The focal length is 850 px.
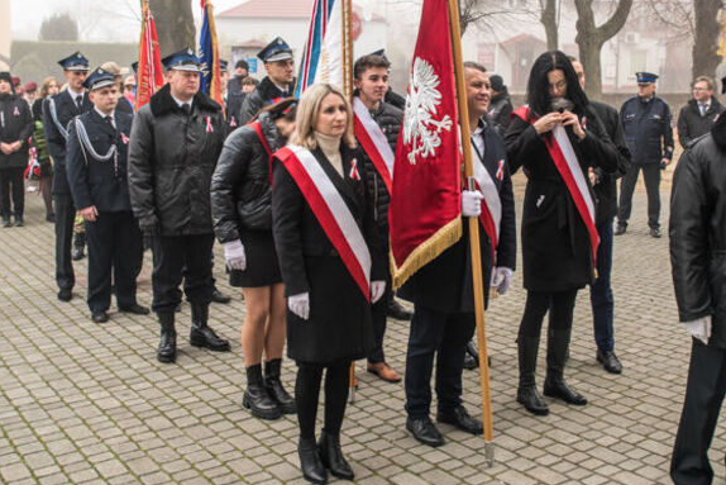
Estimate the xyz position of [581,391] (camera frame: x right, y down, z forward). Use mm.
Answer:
(1445, 983, 5598)

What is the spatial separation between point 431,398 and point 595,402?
109cm

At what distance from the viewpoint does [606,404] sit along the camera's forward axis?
17.7 ft

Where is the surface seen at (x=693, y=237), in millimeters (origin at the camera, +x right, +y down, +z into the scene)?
(1529, -23, 3833)

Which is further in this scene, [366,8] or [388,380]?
[366,8]

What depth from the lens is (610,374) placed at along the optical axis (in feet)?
19.5

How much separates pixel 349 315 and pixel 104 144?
3925 millimetres

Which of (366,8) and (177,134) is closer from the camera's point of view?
(177,134)

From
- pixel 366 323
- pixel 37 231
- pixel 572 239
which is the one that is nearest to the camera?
pixel 366 323

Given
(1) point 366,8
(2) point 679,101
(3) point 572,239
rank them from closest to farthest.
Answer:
1. (3) point 572,239
2. (2) point 679,101
3. (1) point 366,8

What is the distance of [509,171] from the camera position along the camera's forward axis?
509 cm

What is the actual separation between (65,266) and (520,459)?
519 cm

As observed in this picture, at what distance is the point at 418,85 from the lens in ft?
15.0

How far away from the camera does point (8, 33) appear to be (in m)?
59.5

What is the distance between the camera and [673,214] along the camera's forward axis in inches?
153

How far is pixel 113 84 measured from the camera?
24.6 feet

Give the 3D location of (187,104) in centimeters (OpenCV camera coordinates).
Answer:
(-133, -106, 650)

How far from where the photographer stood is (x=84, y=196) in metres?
7.19

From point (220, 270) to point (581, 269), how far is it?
5139mm

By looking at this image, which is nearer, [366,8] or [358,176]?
[358,176]

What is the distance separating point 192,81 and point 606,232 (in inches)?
127

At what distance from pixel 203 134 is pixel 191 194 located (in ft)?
1.57

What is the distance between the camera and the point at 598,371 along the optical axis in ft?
19.7
